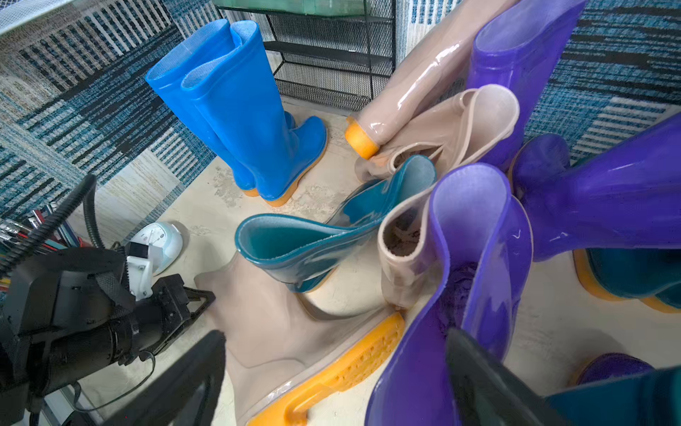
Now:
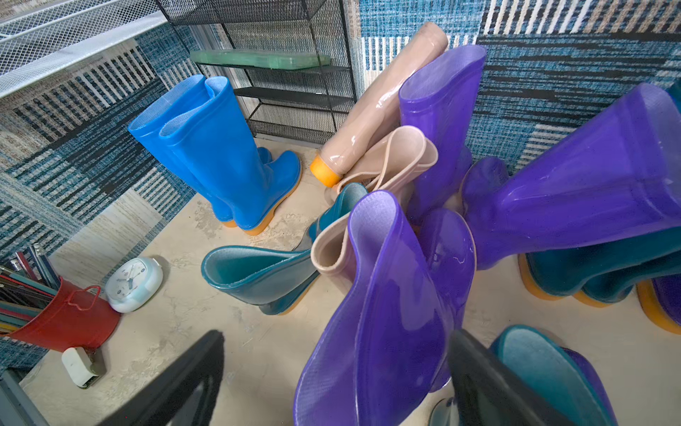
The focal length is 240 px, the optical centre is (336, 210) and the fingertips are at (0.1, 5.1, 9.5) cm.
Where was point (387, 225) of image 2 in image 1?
[492, 208]
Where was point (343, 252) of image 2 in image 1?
[423, 235]
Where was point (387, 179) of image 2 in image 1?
[472, 151]
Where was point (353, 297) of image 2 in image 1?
[443, 293]
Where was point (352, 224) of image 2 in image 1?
[437, 203]
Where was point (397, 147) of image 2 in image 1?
[481, 111]
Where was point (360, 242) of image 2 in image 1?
[446, 226]
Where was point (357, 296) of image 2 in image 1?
[444, 291]
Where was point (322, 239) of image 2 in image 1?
[390, 217]
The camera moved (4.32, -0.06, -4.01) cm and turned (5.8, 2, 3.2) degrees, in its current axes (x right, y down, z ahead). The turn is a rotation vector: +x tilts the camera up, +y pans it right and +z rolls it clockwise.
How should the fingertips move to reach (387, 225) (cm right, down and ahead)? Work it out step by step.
In image 1: (492, 208)
Lens distortion: small
Without the rotation = (492, 208) rotated by (-5.8, -2, -3.2) degrees = (481, 224)
Shift in x = 481 - 387 = 94 px
Pixels from centre = 481 - 336 = 145 px
Depth = (focal length * move right - pixels from centre * move ahead) / shift = (240 * 4.32 - 145 * (-4.01)) / 94 = (1036.8 - (-581.45)) / 94 = 1618.25 / 94 = 17.2 cm
Right of the camera = (x - centre x) * depth / focal length = (387 - 336) * 17.2 / 240 = 3.7 cm
Down from the camera = (y - centre y) * depth / focal length = (225 - 210) * 17.2 / 240 = 1.1 cm
Offset = (right, down, depth) - fingertips = (3.7, 1.1, 17.2) - (0.1, 5.1, 9.5) = (3.6, -4.0, 7.7) cm
Is that point where the fingertips would close? no
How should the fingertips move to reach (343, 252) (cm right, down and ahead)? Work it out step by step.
In image 1: (423, 235)
Lens distortion: small
Without the rotation = (423, 235) rotated by (-5.8, -2, -3.2) degrees = (417, 255)
Shift in x = 417 - 343 = 74 px
Pixels from centre = 417 - 336 = 81 px
Depth = (focal length * move right - pixels from centre * move ahead) / shift = (240 * 4.32 - 81 * (-4.01)) / 74 = (1036.8 - (-324.81)) / 74 = 1361.61 / 74 = 18.4 cm
Right of the camera ≈ 0.6 cm
Down from the camera ≈ 3.0 cm
Offset = (right, down, depth) - fingertips = (0.6, 3.0, 18.4) - (0.1, 5.1, 9.5) = (0.5, -2.1, 8.9) cm
Is that point where the fingertips would close? no
